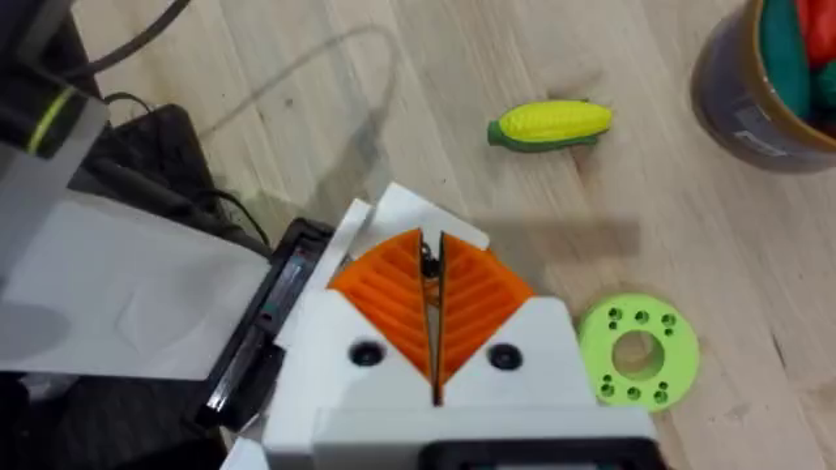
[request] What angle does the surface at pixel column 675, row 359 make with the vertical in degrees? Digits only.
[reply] 89
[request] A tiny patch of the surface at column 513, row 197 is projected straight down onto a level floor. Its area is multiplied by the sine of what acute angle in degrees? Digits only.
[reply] 90
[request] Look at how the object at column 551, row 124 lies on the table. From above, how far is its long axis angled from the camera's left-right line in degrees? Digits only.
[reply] 1
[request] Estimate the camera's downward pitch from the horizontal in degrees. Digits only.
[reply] 82
